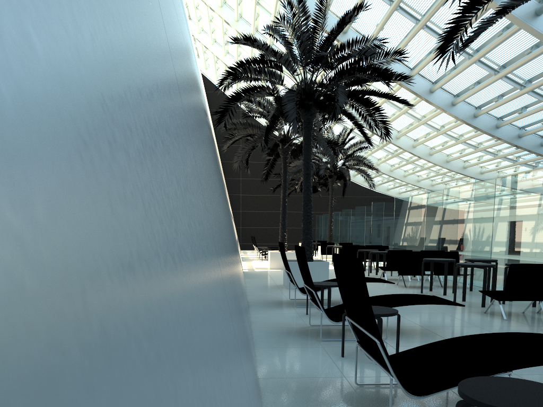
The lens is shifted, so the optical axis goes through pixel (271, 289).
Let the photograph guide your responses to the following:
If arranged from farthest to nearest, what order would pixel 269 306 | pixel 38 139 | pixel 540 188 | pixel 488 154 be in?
pixel 488 154
pixel 540 188
pixel 269 306
pixel 38 139

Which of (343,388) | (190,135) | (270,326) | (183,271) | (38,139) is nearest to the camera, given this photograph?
(38,139)

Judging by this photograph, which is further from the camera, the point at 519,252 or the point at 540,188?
the point at 519,252

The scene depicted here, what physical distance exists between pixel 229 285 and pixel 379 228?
17792 mm

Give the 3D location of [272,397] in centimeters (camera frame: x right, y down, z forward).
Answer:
(1, 87, 372)

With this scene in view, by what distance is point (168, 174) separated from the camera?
3.02 ft

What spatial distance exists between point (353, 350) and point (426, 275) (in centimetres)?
701

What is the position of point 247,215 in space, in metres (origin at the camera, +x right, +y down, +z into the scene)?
(-1.86, -5.70, 35.59)

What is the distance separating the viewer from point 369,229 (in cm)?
2153

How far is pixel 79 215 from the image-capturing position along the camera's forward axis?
1.11 ft

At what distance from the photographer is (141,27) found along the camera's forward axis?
1.03 metres

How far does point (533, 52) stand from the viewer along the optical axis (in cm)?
1237

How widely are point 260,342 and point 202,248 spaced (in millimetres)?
4295

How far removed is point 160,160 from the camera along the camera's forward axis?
85 centimetres

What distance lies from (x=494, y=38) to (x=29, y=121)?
16019mm

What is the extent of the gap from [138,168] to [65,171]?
0.97ft

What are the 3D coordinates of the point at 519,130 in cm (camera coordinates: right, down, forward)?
(941, -604, 1751)

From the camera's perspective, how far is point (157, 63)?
1219mm

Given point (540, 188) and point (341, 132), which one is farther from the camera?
point (341, 132)

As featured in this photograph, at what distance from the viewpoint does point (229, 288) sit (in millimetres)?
2529

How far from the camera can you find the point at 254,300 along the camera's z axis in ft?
29.9

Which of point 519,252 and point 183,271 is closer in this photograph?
point 183,271

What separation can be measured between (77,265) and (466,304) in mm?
9307
